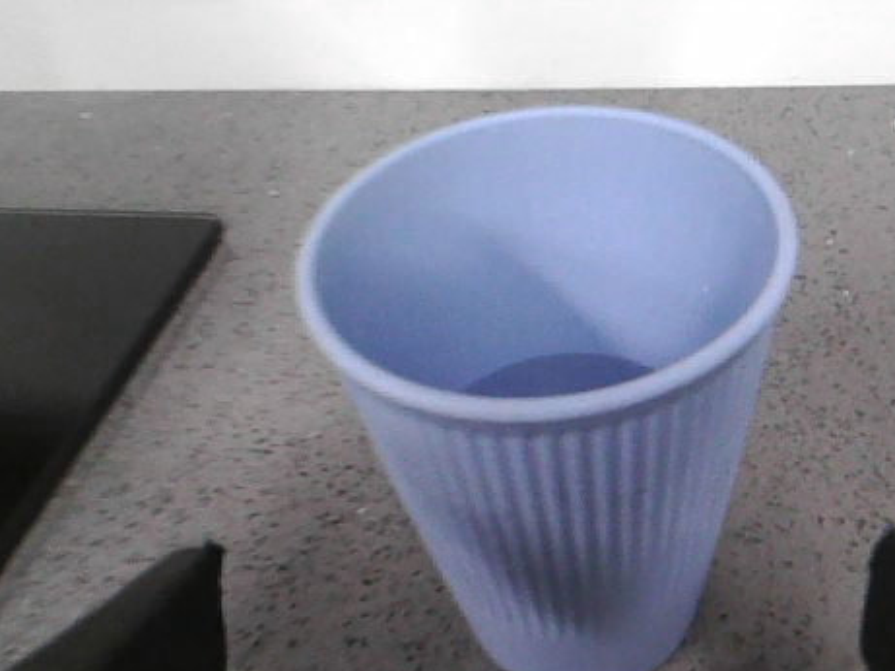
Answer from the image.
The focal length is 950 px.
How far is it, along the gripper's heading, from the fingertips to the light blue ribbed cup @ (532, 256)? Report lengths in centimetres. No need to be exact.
9

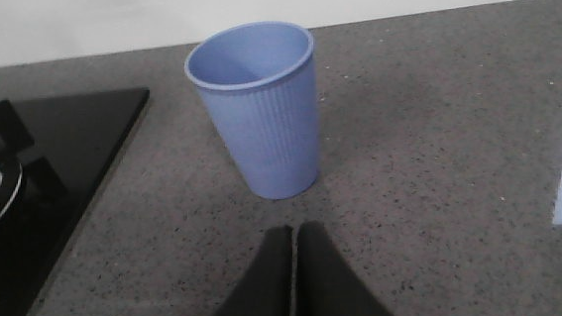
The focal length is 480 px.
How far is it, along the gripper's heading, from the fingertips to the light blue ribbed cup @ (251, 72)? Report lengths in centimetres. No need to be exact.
24

